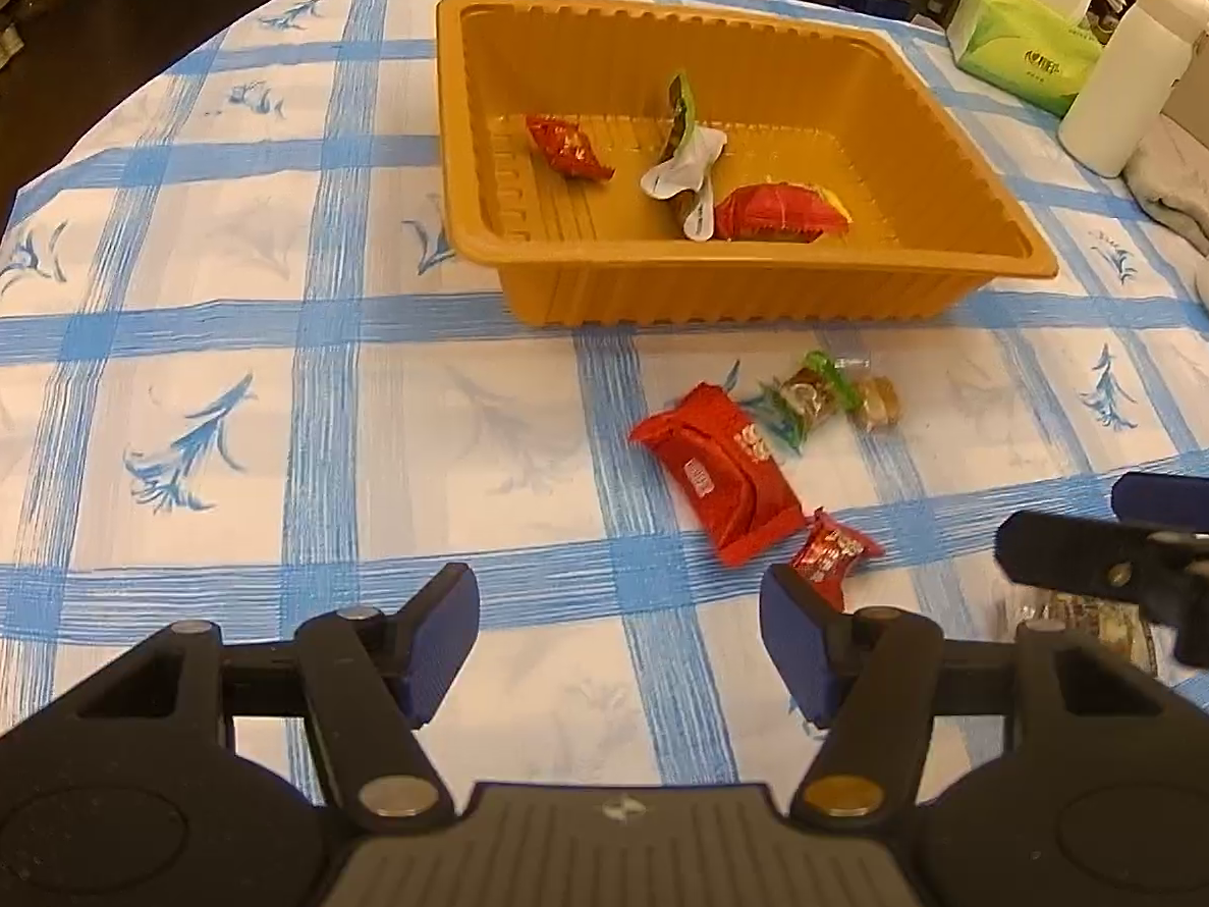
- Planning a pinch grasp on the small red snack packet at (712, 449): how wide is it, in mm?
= 35
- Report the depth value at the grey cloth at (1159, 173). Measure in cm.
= 51.5
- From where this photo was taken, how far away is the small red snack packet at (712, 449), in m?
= 0.264
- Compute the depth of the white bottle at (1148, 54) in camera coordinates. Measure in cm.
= 44.9
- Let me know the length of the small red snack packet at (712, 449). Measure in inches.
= 2.4
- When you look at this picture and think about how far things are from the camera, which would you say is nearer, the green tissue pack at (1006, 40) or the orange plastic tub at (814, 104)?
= orange plastic tub
